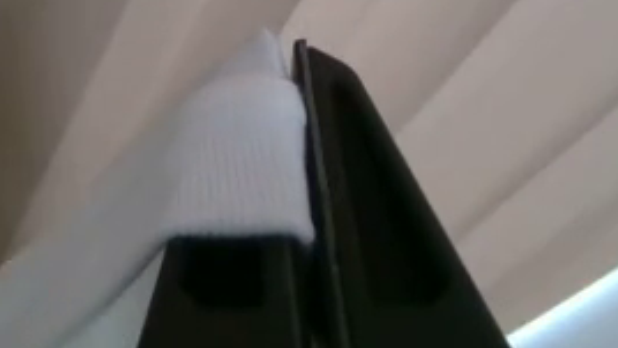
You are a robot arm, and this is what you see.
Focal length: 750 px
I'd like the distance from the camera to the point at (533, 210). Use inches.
38.2 in
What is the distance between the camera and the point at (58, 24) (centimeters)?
71.8 cm
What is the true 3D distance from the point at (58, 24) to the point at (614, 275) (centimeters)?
80.7 cm
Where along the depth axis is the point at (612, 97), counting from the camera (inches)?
31.8 in
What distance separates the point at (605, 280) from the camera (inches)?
42.8 in
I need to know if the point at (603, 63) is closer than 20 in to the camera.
no
